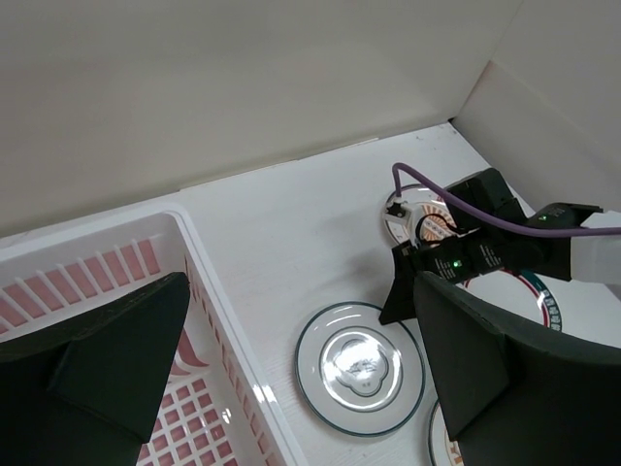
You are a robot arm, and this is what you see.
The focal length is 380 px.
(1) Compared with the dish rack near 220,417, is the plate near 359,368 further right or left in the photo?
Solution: right
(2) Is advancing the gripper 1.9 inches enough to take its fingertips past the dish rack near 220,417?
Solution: yes
